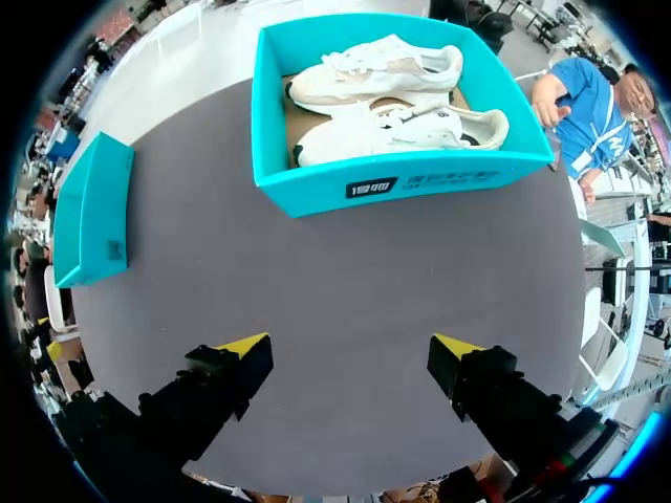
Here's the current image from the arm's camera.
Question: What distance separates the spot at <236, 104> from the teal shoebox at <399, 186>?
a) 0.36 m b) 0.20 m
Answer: a

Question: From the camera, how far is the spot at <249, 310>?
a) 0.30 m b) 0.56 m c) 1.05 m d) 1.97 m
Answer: a

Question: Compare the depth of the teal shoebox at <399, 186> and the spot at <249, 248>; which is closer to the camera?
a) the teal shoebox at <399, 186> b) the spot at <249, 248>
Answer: a

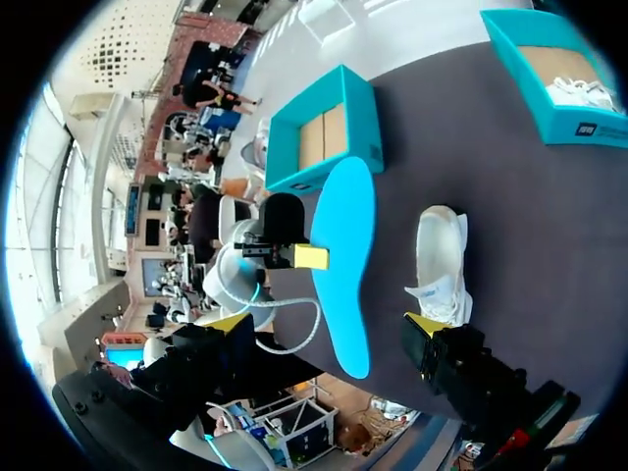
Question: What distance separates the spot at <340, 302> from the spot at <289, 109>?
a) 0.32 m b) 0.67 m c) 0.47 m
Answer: b

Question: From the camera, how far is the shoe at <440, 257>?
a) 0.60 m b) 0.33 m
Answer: b

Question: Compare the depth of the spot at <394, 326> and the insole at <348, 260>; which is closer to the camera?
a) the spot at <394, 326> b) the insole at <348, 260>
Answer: b

